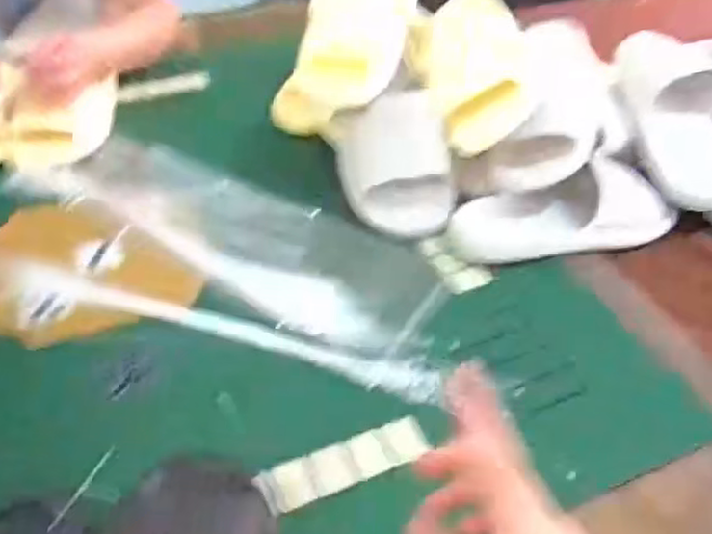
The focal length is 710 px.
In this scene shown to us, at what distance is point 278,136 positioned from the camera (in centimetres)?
90.9

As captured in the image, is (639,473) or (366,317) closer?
(639,473)

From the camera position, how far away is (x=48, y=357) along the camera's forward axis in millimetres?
645

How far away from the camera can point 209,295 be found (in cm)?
72.4

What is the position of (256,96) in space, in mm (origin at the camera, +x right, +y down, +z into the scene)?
(-138, -238, 999)

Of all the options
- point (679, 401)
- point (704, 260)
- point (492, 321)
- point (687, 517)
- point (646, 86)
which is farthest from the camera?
point (646, 86)

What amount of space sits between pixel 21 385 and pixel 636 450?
1.661 feet

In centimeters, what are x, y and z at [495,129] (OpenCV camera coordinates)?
(14.5, -14.3, 73.6)

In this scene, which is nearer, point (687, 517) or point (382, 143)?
point (687, 517)

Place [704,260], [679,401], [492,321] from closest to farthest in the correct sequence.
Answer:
[679,401] < [492,321] < [704,260]

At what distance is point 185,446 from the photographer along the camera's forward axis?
0.547 meters

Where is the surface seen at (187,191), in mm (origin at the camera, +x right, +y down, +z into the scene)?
(-195, -87, 830)

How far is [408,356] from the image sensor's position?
2.076 feet

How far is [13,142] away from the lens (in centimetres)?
90.7

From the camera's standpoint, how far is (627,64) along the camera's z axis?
34.82 inches

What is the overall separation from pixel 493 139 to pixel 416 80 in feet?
0.454

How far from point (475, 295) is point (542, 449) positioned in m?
0.184

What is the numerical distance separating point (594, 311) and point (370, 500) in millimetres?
315

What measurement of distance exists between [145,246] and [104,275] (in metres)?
0.054

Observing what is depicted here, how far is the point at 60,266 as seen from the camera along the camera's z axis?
0.730 meters

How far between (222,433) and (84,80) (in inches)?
23.34

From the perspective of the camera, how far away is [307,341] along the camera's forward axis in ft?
2.176
